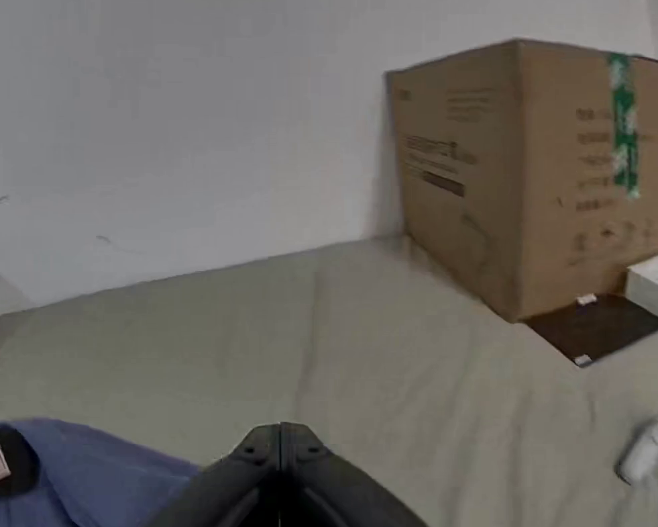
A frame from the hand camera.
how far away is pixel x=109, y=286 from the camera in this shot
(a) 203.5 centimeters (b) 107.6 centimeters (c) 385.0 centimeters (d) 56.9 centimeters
(b) 107.6 centimeters
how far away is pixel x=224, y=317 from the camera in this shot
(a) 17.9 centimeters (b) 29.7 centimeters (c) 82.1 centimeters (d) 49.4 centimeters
(c) 82.1 centimeters
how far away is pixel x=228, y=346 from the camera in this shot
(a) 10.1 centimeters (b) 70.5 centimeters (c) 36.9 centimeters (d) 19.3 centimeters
(b) 70.5 centimeters
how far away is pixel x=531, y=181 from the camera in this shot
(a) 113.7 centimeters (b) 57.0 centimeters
(b) 57.0 centimeters
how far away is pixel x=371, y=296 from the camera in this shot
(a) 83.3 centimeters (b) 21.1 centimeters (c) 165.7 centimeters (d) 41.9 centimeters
(a) 83.3 centimeters
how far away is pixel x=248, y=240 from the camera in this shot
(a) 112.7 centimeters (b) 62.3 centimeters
(a) 112.7 centimeters
